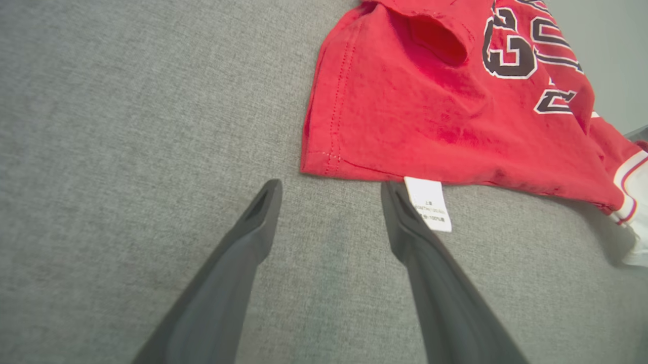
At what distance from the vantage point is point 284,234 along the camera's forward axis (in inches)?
4.56

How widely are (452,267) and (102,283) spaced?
11.9cm

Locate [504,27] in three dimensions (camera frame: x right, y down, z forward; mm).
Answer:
(172, -138, 225)

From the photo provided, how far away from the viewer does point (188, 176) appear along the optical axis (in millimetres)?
108

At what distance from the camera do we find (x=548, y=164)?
0.669 feet

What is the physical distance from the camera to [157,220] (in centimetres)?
9.9

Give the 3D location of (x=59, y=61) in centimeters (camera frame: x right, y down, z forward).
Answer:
(-11.6, -5.0, 10.2)

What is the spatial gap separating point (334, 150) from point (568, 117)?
0.799 feet

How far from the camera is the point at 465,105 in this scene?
0.562ft

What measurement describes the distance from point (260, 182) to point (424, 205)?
9.4 centimetres

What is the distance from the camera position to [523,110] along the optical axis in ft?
0.711

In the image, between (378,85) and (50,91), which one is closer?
(50,91)

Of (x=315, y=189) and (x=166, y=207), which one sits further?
(x=315, y=189)

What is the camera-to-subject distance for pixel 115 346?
0.273ft

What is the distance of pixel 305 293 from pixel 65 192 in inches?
4.12

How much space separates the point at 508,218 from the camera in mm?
176

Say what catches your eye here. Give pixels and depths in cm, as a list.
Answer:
- white label (428, 204): 14.5 cm
- red hem (378, 173): 14.0 cm

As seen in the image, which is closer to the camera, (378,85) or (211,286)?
(211,286)
